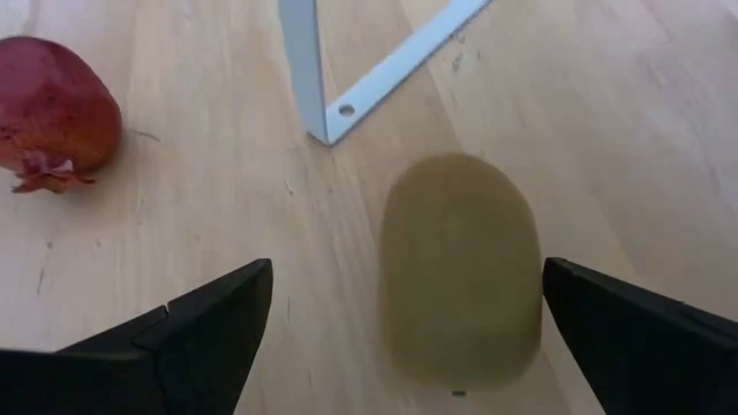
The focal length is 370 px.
[request] vertical distance from gripper axis to the dark red ball (gripper frame), in centimetres?
[reply] up by 4.2
[request] Looking down the gripper's axis, how far ahead of the tips is the dark red ball, in centimetres? Digits only.
[reply] 2.8
[request] Where does the dark red ball sit, left or right, with respect to the gripper?
[reply] left
